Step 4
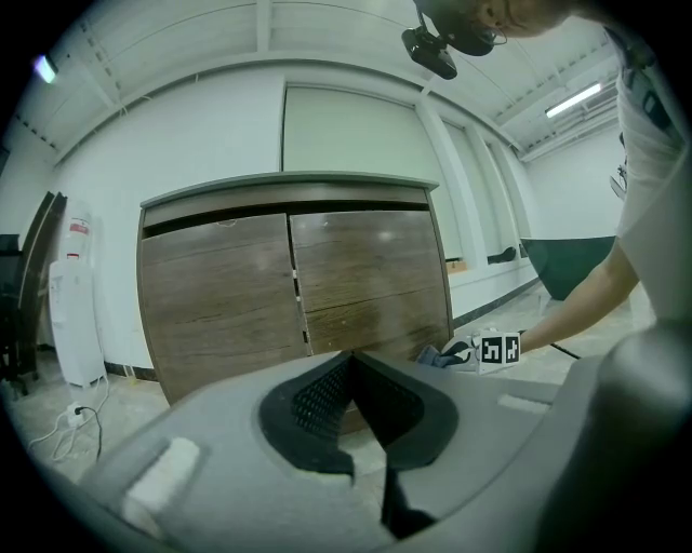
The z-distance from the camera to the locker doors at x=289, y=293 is 30.2 cm.
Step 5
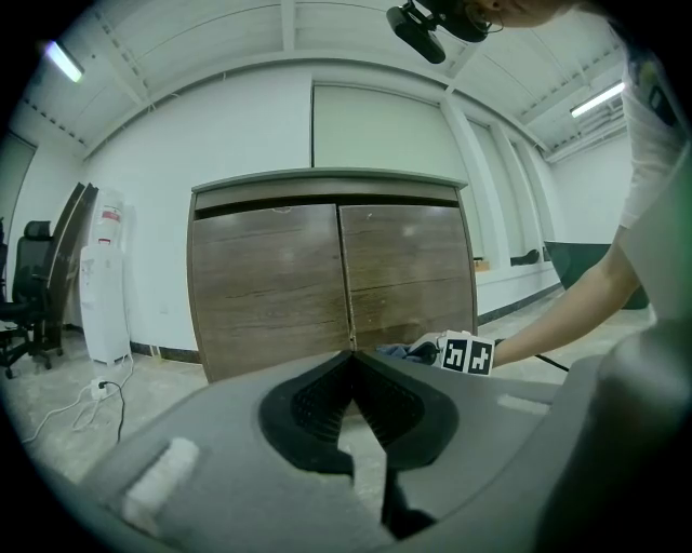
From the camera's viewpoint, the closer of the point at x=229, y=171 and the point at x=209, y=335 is the point at x=209, y=335.
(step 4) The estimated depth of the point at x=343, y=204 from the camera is 34.3 cm.
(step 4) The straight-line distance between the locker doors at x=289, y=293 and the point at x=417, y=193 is 39.5 cm.
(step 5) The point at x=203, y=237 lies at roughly 30.4 cm from the camera.
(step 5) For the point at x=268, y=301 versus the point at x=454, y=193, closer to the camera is the point at x=268, y=301.
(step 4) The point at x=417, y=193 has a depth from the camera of 38.4 cm.
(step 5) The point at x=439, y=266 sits 39.2 cm from the camera.
